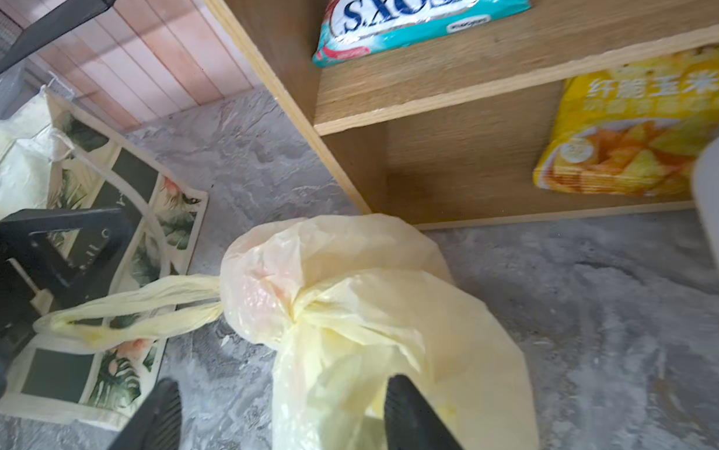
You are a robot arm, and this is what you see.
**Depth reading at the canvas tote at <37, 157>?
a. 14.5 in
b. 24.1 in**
a

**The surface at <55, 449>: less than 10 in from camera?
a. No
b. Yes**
a

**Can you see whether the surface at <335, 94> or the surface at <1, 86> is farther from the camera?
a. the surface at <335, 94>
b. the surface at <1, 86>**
b

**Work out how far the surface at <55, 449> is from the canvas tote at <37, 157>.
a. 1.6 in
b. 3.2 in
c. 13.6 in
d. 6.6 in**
c

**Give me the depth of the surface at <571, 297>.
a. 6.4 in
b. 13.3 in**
b

